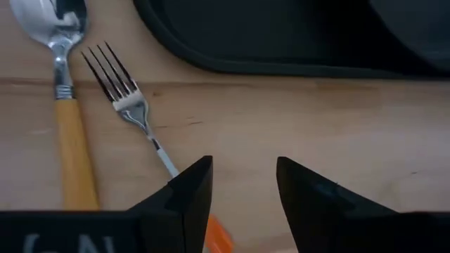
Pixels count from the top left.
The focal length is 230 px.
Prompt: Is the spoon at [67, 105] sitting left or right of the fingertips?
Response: Left

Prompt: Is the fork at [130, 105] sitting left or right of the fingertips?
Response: Left

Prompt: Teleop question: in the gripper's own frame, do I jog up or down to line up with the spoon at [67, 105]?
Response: Up

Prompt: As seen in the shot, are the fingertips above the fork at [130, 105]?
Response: No

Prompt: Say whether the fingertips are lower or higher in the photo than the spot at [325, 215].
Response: Higher

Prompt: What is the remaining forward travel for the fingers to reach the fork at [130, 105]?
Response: Roughly 55 millimeters

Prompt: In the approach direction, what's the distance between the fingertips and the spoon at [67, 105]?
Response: Roughly 38 millimeters

